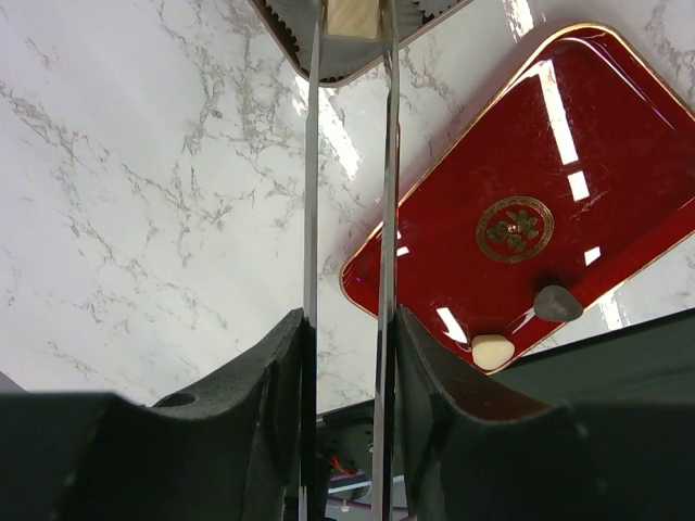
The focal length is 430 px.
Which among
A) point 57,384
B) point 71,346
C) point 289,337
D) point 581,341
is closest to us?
point 289,337

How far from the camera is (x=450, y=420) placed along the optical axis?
0.060m

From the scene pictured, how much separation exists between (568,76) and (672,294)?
0.200 metres

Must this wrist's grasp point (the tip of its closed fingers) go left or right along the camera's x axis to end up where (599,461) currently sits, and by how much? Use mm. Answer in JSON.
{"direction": "right", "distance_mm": 20}

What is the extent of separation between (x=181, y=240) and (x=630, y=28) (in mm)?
336

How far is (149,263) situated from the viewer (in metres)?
0.360

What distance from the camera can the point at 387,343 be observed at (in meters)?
0.135

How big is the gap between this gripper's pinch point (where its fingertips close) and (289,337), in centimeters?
4.1

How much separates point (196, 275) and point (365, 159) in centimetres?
17.8

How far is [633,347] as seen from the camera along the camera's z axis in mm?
360

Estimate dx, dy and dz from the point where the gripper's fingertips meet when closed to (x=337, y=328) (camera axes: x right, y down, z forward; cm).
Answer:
(-1.3, 4.0, 23.1)

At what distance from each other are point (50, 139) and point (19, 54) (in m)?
0.056

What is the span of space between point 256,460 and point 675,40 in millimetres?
310

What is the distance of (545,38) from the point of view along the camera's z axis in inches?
9.73

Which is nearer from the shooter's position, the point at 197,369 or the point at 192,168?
the point at 192,168

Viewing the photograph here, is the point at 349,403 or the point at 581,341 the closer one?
the point at 581,341

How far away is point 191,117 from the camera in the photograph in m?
0.291

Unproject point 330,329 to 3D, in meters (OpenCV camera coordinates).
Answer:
(-0.021, 0.060, 0.382)

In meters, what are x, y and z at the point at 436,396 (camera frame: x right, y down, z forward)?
(0.014, 0.023, 0.074)

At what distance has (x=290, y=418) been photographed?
10.0 cm

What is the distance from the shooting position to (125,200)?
0.330m

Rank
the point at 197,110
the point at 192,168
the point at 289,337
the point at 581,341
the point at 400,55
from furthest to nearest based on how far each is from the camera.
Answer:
the point at 581,341, the point at 192,168, the point at 197,110, the point at 400,55, the point at 289,337

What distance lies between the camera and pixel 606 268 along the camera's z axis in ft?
1.038

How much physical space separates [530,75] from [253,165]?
191 millimetres

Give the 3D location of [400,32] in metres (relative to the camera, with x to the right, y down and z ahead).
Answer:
(0.025, -0.123, 0.225)

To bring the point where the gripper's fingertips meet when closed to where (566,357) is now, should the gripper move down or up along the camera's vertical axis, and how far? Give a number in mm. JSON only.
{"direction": "down", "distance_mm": 66}

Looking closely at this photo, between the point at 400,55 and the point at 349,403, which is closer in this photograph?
the point at 400,55
